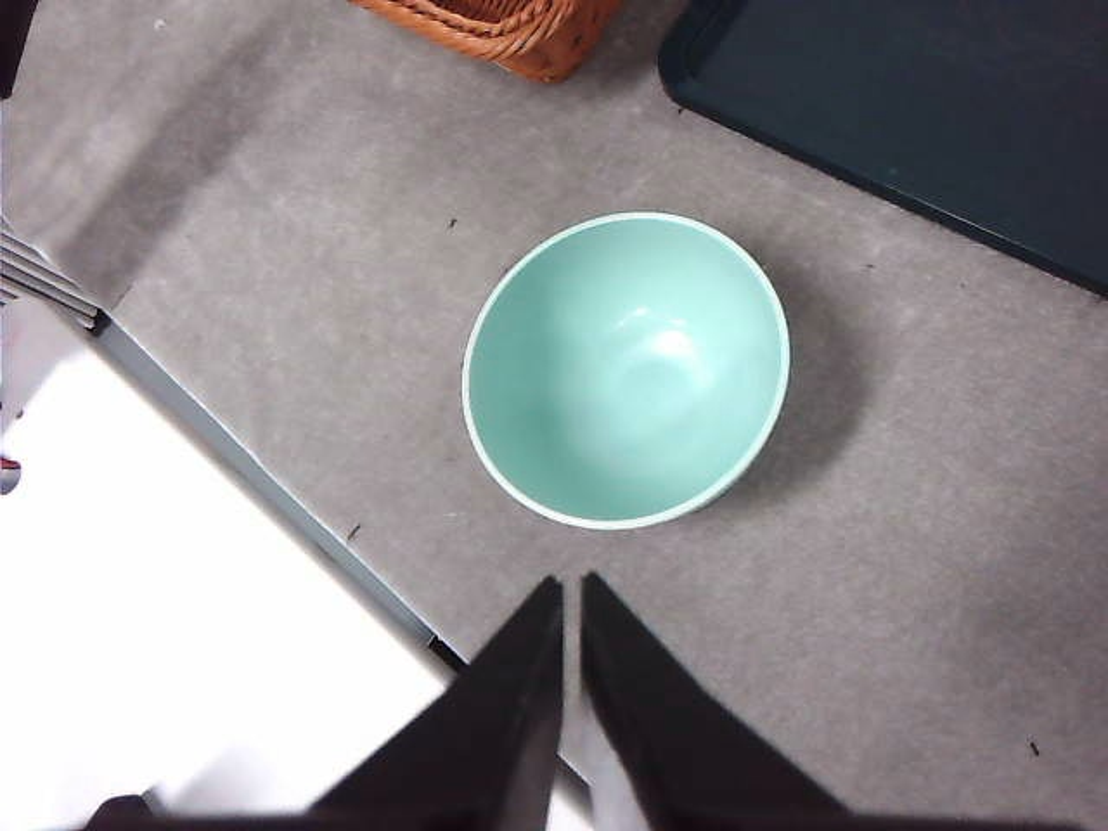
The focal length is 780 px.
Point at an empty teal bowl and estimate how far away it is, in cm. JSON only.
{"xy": [624, 369], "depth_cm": 33.3}
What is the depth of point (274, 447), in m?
0.386
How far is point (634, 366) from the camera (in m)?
0.332
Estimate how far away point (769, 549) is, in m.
0.296
